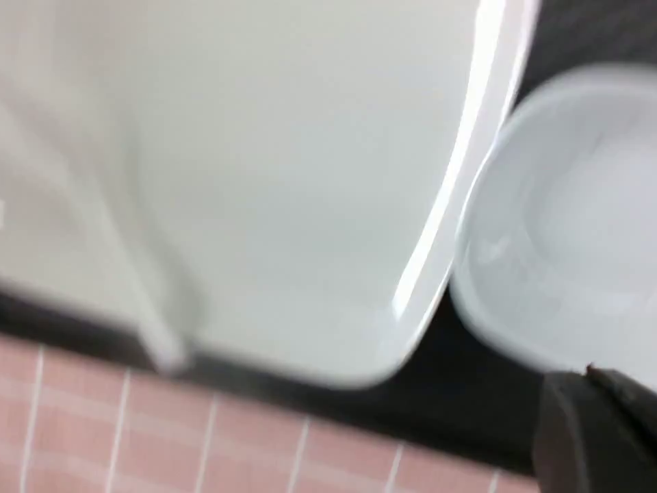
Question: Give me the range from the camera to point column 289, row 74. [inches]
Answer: Point column 289, row 74 sits about 10.4 inches away.

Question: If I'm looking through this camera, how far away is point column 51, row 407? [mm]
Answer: 324 millimetres.

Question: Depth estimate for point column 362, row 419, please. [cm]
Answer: Roughly 29.7 centimetres.

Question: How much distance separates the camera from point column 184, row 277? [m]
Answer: Approximately 0.294 metres.

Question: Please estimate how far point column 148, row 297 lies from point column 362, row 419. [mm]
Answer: Around 117 millimetres.

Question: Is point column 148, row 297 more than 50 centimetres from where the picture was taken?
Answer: No.

